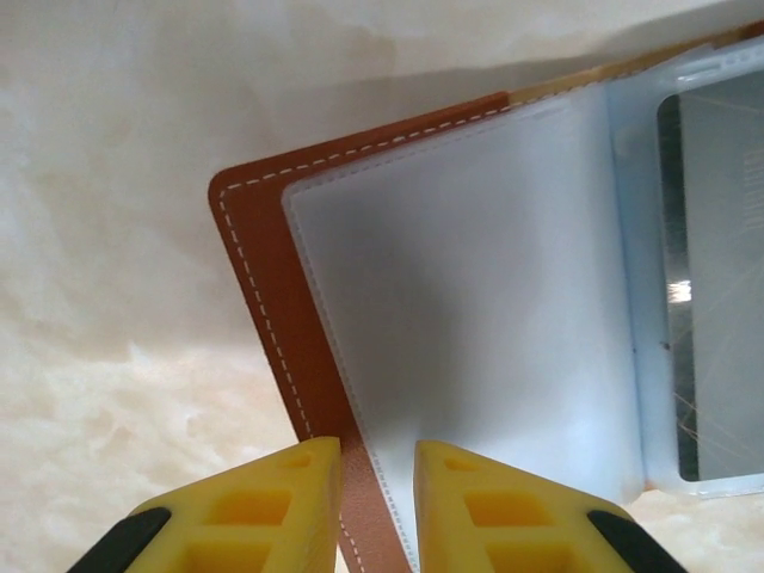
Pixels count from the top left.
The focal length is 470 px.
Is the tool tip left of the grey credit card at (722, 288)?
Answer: Yes.
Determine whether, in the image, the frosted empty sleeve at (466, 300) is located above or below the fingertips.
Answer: Above.
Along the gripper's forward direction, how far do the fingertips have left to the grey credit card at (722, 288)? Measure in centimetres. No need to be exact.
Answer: Approx. 1 cm.
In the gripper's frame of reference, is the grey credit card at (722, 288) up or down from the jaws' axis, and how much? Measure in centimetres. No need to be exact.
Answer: 3 cm up.
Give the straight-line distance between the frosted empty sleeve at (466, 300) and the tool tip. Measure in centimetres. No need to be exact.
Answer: Approx. 4 cm.
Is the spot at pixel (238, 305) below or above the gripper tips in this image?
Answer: Above.
